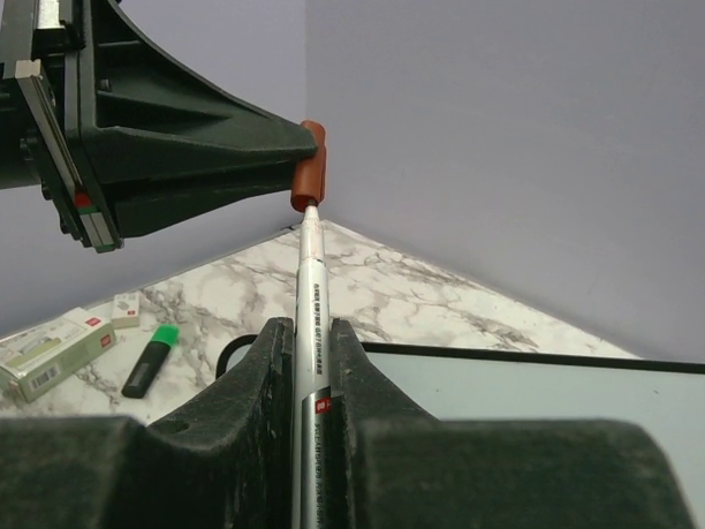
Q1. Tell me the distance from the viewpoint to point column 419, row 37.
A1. 67.8 centimetres

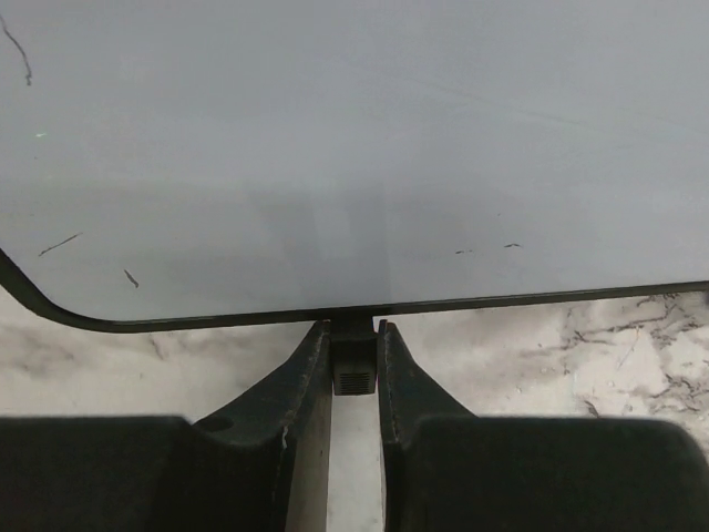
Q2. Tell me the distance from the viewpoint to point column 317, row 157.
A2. 8.2 centimetres

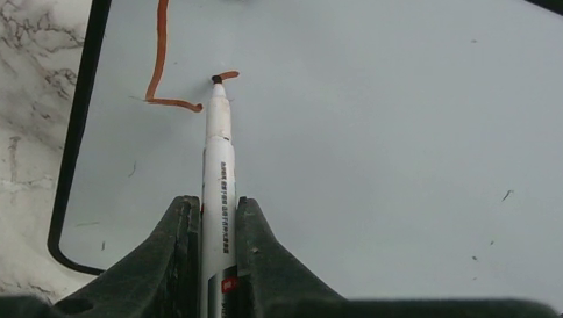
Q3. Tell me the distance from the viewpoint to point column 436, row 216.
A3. 24.6 centimetres

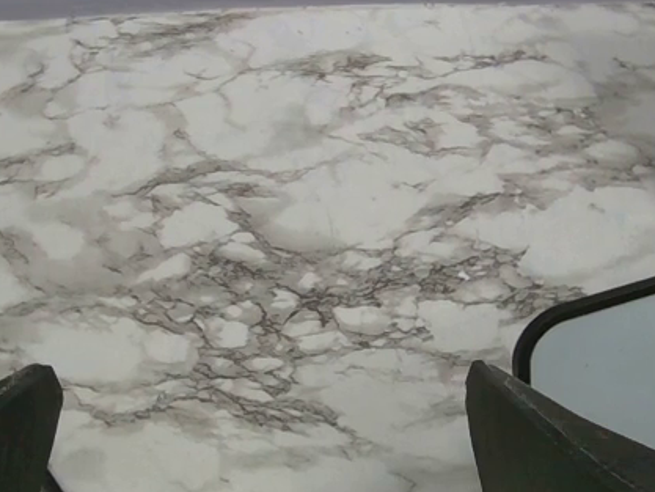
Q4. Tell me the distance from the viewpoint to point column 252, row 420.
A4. 42.8 centimetres

